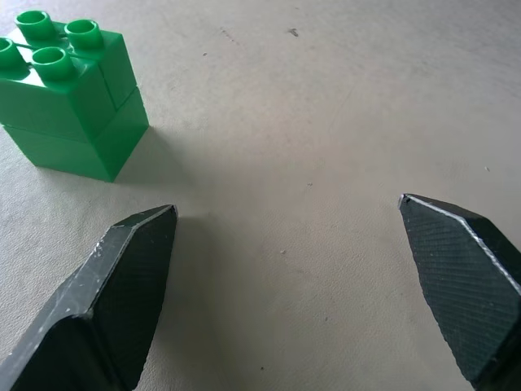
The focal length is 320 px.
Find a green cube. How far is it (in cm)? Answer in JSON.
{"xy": [66, 93], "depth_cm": 8.5}
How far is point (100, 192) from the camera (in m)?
0.110
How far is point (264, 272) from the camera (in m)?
0.097
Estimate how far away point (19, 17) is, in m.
0.092
